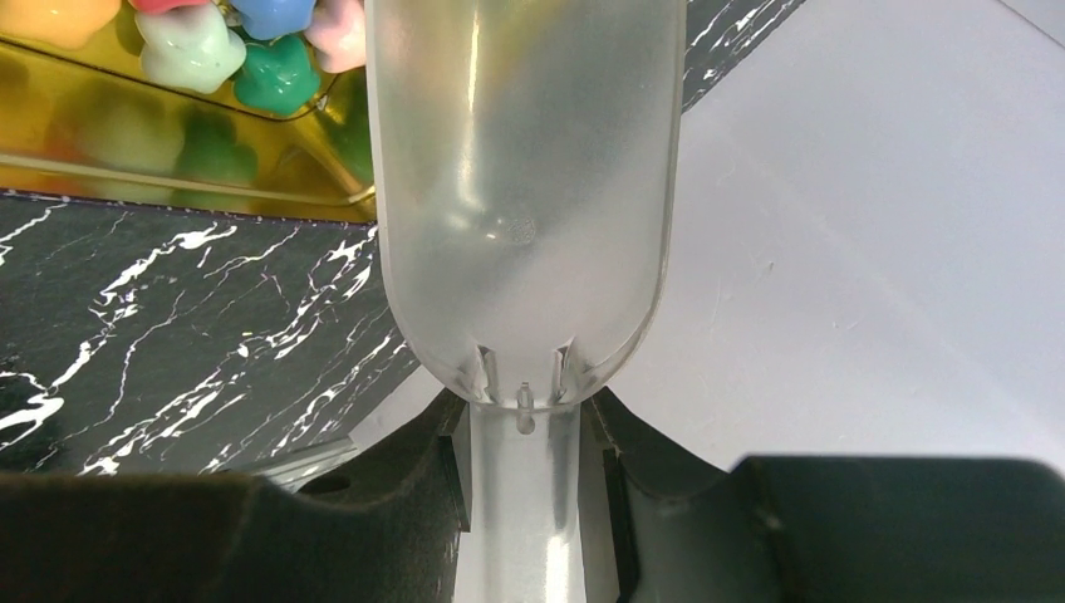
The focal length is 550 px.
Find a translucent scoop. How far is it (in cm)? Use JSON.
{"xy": [526, 87], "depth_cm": 10.2}
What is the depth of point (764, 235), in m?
0.504
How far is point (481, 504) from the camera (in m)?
0.114
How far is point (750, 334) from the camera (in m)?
0.502
